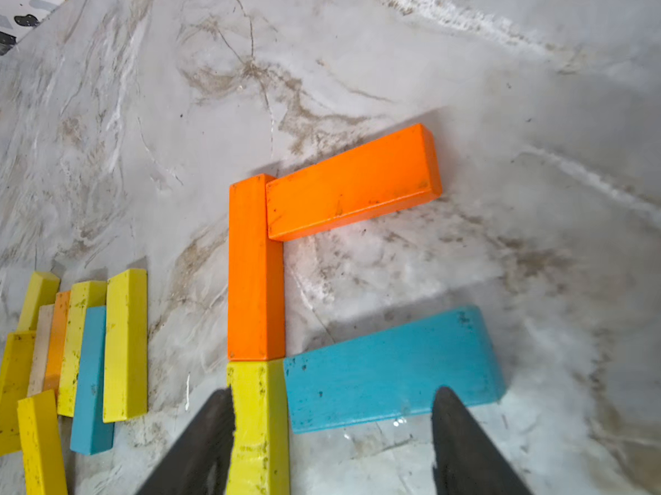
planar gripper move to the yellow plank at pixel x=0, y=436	left by 28 cm, down by 22 cm
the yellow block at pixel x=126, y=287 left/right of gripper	left
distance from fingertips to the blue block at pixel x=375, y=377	6 cm
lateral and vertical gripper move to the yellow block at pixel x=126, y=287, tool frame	left by 15 cm, down by 8 cm
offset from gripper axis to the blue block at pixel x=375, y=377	right by 2 cm, down by 4 cm
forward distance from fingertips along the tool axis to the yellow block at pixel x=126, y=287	14 cm
